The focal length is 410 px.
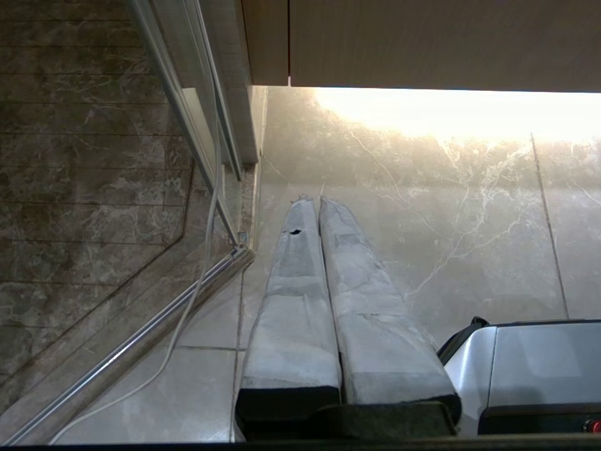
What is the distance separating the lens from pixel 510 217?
2.500 ft

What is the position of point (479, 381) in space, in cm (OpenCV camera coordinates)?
(18.5, 16.2, 42.9)

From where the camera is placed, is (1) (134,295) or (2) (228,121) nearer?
(2) (228,121)

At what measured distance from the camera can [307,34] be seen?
52.4 cm

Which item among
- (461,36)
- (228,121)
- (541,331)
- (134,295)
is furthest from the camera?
(134,295)

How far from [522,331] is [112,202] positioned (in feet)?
2.171

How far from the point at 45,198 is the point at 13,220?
0.213 feet

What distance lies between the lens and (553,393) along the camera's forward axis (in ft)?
1.420

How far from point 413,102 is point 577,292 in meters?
0.459

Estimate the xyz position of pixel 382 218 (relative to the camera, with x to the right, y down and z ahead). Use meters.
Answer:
(0.144, -0.013, 0.744)

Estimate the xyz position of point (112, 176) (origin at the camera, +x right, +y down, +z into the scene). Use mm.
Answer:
(-354, -91, 742)

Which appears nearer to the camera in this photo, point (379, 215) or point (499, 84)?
point (499, 84)

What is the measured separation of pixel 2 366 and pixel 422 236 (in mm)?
722

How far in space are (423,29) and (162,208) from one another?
19.79 inches

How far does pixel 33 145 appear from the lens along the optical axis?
29.82 inches

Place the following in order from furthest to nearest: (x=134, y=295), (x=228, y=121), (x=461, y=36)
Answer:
(x=134, y=295) → (x=228, y=121) → (x=461, y=36)

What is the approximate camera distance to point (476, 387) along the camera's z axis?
1.401 feet

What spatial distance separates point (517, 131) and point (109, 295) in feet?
2.698

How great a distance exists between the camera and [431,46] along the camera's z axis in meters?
0.541

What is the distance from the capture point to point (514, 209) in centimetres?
76.8

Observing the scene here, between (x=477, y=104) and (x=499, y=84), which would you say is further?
(x=477, y=104)

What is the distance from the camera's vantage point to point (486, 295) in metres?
0.704

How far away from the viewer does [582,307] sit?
0.726 metres
